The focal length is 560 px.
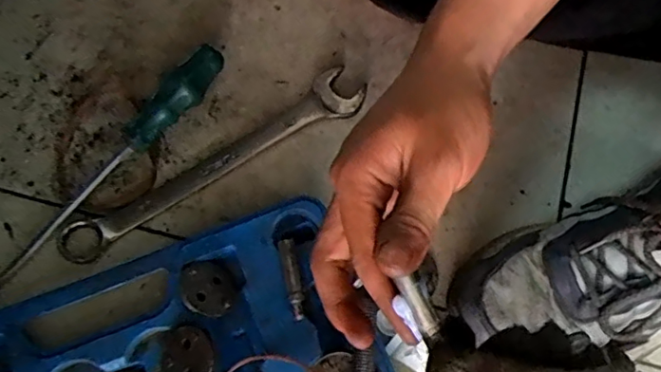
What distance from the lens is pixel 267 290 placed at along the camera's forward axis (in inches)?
15.13

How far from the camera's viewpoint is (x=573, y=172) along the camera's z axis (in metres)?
0.440

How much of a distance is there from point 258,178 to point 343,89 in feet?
0.330

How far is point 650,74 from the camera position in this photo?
465 mm

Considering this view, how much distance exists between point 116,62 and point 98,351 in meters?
0.228

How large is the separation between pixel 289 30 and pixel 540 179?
23.9 cm

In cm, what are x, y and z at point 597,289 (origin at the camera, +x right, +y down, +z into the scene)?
(17.1, 6.7, 35.9)

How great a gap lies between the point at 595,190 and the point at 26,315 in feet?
1.391

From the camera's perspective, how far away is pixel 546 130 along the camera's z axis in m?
0.454

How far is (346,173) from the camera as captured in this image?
261 mm

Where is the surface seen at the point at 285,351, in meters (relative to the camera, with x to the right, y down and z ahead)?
(-0.030, 0.110, 0.371)

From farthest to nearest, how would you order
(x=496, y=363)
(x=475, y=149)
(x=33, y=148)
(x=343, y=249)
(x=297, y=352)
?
(x=33, y=148) > (x=297, y=352) > (x=343, y=249) > (x=475, y=149) > (x=496, y=363)

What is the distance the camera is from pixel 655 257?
342 mm

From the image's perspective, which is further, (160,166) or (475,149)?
(160,166)

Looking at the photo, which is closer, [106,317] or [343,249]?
[343,249]

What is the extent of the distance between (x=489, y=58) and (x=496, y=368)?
0.480 feet

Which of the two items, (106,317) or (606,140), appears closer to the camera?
(106,317)

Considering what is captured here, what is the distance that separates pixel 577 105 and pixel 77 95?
402mm

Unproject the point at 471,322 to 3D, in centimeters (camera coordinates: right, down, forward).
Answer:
(9.4, 9.1, 37.4)

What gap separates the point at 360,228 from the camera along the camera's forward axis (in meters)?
0.256

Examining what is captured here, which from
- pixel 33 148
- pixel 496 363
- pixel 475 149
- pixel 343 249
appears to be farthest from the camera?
pixel 33 148

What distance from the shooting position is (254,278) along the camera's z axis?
388mm

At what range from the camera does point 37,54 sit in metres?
0.451
